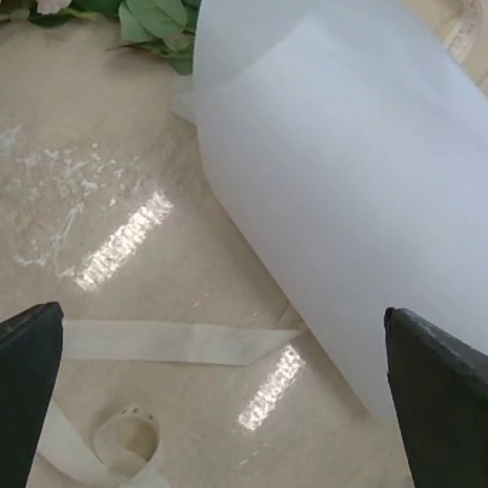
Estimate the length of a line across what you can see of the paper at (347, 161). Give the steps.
Real span ≈ 17.1 cm
Endpoints: (252, 247), (456, 64)
Apparent span = sqrt((456 - 252)^2 + (247 - 64)^2) = 274 px
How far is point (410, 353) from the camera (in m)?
0.126
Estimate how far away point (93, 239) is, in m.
0.361
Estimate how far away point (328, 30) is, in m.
0.313
